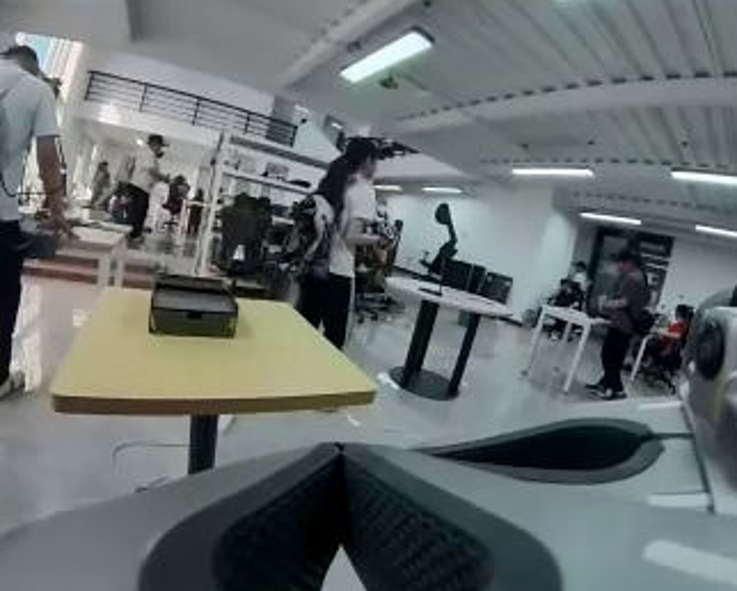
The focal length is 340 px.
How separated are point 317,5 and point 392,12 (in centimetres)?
344.7

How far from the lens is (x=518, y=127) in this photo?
66.263 feet

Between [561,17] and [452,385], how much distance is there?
15083mm

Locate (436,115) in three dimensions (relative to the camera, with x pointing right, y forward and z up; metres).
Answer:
(4.599, 21.185, 11.877)

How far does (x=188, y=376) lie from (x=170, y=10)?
1877.3 centimetres

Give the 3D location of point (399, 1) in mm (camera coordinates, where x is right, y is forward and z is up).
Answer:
(1349, 10655, 11121)

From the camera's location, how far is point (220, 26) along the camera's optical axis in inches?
539.10

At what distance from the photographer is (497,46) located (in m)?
13.10

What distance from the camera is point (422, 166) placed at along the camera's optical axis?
26.99m

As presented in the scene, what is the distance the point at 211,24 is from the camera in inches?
529.36

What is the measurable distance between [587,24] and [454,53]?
249.12 inches

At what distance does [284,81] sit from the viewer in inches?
719.13

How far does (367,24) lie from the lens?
483.99 inches

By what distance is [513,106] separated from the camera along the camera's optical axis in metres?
17.45

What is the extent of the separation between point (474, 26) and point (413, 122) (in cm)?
1068.6

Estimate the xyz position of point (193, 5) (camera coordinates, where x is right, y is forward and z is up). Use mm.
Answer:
(-7928, 11896, 13520)

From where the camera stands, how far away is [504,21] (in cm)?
1128.0
